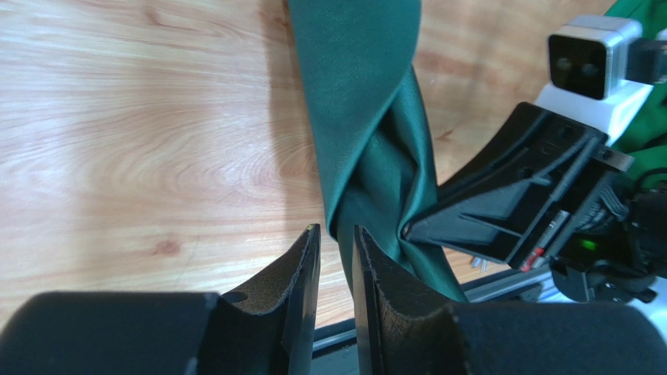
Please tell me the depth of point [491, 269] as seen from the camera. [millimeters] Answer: Roughly 495 mm
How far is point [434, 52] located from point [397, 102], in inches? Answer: Roughly 4.9 in
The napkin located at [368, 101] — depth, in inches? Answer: Roughly 7.9 in
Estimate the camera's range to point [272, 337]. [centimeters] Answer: Roughly 4.9 cm
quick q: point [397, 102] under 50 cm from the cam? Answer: Yes
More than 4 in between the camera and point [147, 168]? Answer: Yes
